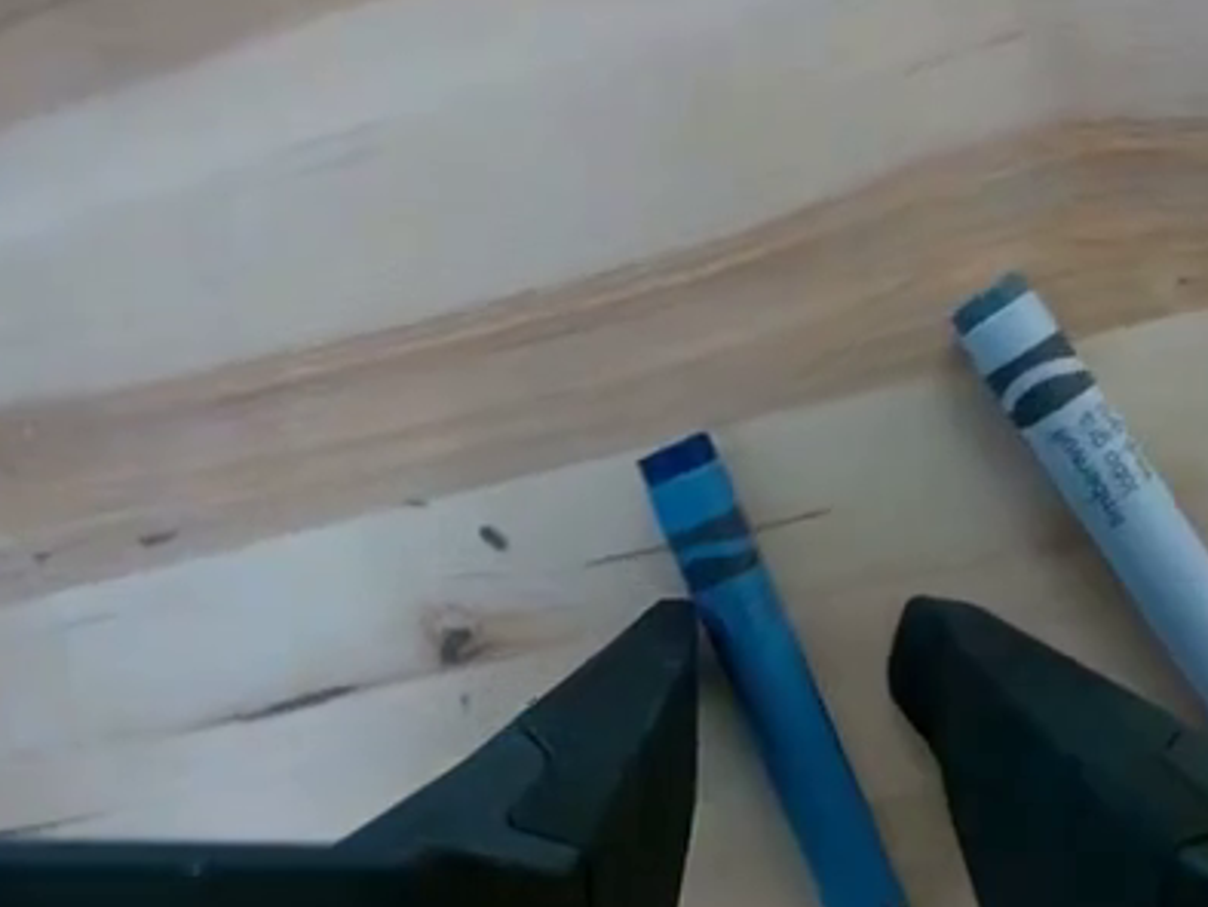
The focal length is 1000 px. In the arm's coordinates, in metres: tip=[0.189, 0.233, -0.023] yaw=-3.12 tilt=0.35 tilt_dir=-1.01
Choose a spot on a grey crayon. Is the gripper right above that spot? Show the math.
Grey crayon: at (1148, 546)
Where the gripper would land: (831, 653)
Error right in the picture ≈ 0.030 m
Error up in the picture ≈ 0.013 m
Picture right, in the arm's axes = (cos(yaw), sin(yaw)) = (cos(-3.12), sin(-3.12)) = (-1.000, -0.022)
Picture up, in the arm's axes = (-sin(yaw), cos(yaw)) = (0.022, -1.000)
Move = error right × picture right + error up × picture up = 0.030 × (-1.000, -0.022) + 0.013 × (0.022, -1.000) = (-0.030, -0.014) m
Goal = tip + move = (0.189, 0.233) + (-0.030, -0.014) = (0.159, 0.219) m
Distance to move = √((-0.030)² + (-0.014)²) = 0.033 m
Lined up (within 0.02 m)? 0.033 ≥ 0.02, so no
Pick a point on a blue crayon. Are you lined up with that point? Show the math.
Blue crayon: at (780, 700)
Where the gripper would land: (831, 653)
Error right in the picture ≈ -0.003 m
Error up in the picture ≈ -0.001 m
Picture right, in the arm's axes = (cos(yaw), sin(yaw)) = (cos(-3.12), sin(-3.12)) = (-1.000, -0.022)
Picture up, in the arm's axes = (-sin(yaw), cos(yaw)) = (0.022, -1.000)
Move = error right × picture right + error up × picture up = -0.003 × (-1.000, -0.022) + (-0.001) × (0.022, -1.000) = (0.003, 0.001) m
Goal = tip + move = (0.189, 0.233) + (0.003, 0.001) = (0.192, 0.234) m
Distance to move = √(0.003² + 0.001²) = 0.003 m
Lined up (within 0.02 m)? 0.003 < 0.02, so yes
